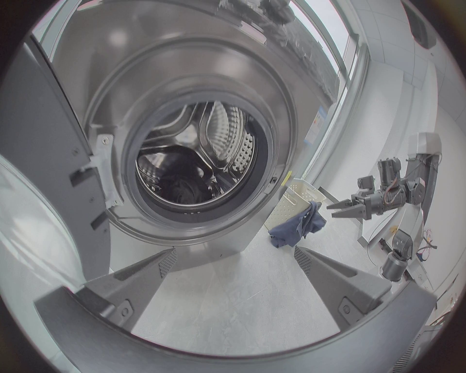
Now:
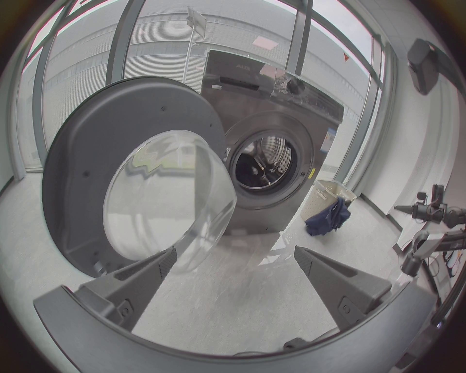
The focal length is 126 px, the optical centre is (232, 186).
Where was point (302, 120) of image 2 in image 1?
[284, 78]
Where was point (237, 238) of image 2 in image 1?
[181, 273]
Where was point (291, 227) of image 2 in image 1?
[253, 243]
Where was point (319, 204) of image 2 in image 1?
[286, 211]
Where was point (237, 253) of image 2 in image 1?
[182, 297]
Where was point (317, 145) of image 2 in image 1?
[302, 131]
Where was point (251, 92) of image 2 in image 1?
out of view
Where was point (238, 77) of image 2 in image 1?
out of view
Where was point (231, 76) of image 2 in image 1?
out of view
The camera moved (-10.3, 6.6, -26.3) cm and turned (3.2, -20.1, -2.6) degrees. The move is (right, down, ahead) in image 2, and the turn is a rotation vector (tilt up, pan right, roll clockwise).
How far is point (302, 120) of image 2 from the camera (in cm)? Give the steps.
Match in image 1: (284, 78)
Lens distortion: too large to triangulate
Depth by eye ≈ 40.3 cm
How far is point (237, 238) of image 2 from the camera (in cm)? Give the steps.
Match in image 1: (181, 273)
Lens distortion: too large to triangulate
Depth by eye ≈ 73.6 cm
